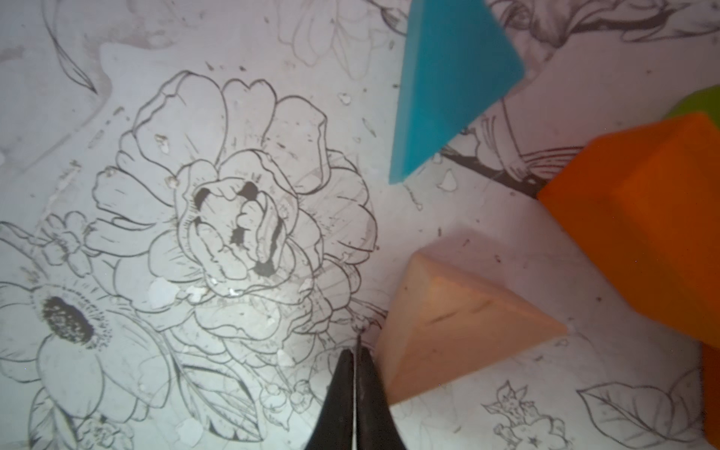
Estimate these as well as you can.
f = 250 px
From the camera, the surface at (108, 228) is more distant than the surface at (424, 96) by 3.1 centimeters.
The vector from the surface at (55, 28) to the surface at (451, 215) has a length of 16.2 centimeters.
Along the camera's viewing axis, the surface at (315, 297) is 10.1 centimeters out.
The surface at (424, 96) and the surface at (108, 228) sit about 12.6 centimeters from each other.
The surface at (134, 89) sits 9.5 centimeters from the camera.
